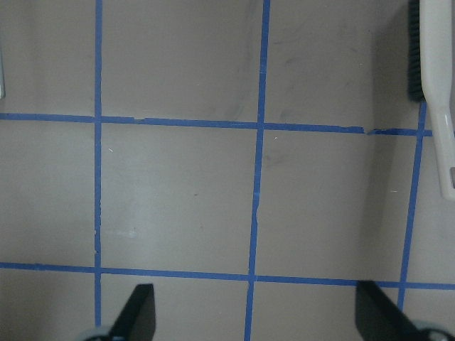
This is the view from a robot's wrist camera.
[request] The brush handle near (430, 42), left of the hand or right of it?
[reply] right
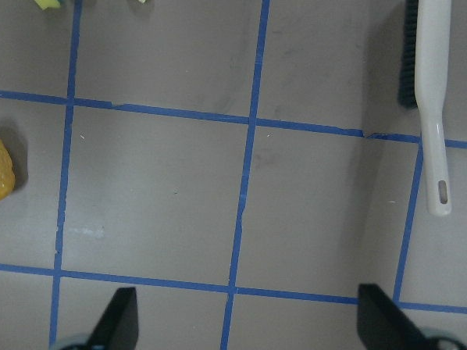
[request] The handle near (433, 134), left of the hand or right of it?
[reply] right
